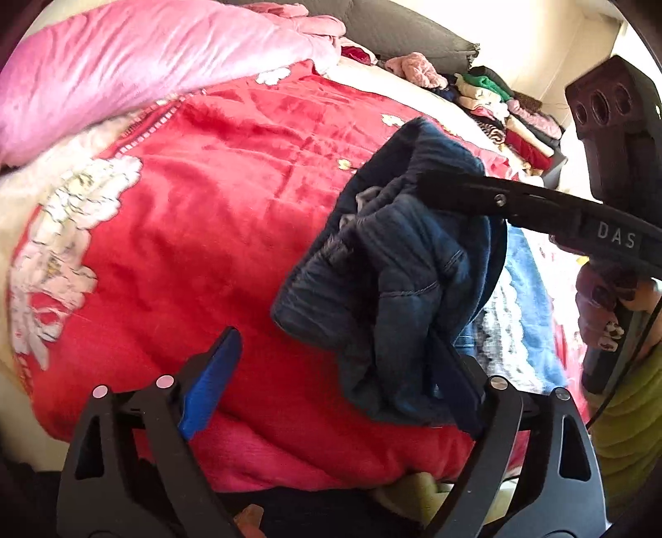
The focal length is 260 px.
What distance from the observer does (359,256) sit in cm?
10.4

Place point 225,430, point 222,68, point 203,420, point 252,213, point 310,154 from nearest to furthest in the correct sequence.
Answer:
point 203,420
point 225,430
point 252,213
point 310,154
point 222,68

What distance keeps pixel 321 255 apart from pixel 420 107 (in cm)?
94.0

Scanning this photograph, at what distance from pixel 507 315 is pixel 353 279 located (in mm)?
172

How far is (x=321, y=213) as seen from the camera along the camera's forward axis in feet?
0.67

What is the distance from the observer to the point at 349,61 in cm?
108.1

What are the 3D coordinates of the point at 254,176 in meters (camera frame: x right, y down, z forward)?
(-0.068, -0.078, 0.211)

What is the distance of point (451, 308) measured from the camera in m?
0.10

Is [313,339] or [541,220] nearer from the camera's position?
[541,220]

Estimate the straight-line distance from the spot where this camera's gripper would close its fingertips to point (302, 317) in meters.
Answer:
0.03

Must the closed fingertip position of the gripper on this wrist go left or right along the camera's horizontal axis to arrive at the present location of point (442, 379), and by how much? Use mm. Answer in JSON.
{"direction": "right", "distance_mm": 43}

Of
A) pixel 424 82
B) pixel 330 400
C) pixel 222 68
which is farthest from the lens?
pixel 424 82

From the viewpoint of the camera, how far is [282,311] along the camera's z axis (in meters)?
0.11

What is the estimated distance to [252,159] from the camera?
0.758ft

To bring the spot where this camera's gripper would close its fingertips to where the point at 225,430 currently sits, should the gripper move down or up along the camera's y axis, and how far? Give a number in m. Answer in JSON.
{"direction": "down", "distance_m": 0.038}

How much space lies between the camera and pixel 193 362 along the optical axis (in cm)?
7.8

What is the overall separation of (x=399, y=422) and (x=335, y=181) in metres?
0.22

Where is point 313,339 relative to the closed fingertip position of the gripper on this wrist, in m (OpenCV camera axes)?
(-0.008, -0.002, -0.021)

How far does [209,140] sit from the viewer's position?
9.25 inches

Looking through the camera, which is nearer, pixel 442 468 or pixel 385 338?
pixel 385 338

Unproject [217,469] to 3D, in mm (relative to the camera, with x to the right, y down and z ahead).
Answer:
(-49, 89, 75)

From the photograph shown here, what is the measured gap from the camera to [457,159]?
0.10 metres

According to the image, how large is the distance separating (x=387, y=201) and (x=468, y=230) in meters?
0.04

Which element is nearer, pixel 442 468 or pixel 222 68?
pixel 442 468

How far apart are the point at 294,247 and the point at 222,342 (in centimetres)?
9.5

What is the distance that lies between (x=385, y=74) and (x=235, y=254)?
1.50m

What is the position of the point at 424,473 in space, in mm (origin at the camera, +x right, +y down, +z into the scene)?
(63, 140, 119)
